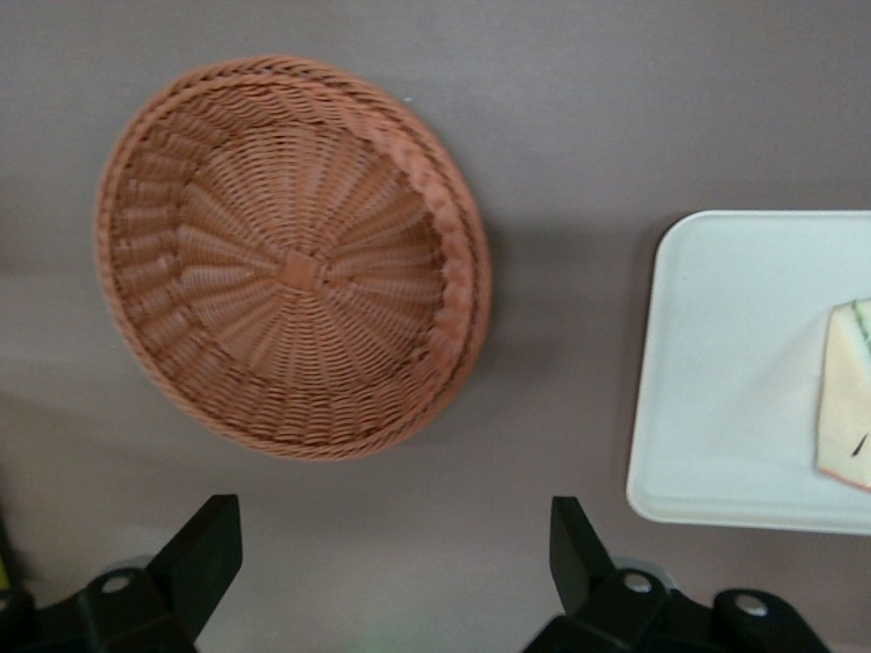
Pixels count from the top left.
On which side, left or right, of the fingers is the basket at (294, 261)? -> left
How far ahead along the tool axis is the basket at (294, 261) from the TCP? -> 265mm
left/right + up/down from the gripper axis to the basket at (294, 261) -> left: 100mm; up: 66mm
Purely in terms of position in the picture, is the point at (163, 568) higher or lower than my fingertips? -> lower
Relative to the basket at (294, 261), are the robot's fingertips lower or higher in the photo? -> lower
